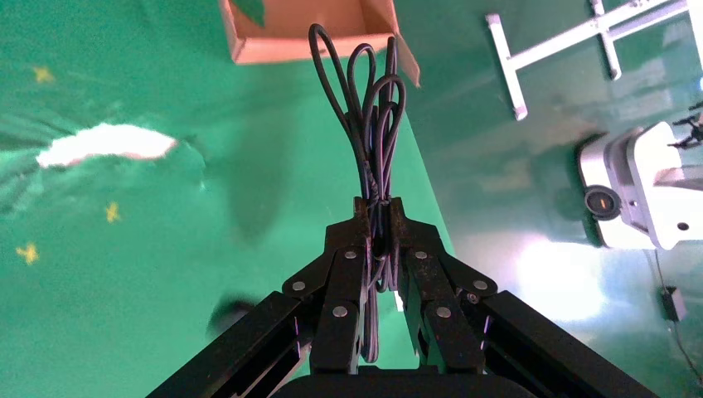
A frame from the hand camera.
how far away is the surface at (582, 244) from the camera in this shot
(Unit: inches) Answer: Its depth is about 28.2 in.
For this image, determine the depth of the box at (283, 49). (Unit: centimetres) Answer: Its depth is about 35.2 cm.
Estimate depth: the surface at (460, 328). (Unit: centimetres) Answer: That's 8.2 cm.
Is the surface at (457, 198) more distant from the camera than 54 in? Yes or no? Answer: No.
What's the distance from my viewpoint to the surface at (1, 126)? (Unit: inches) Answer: 11.0 in.
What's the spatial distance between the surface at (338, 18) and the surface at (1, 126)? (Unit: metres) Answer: It comes to 0.334 m.
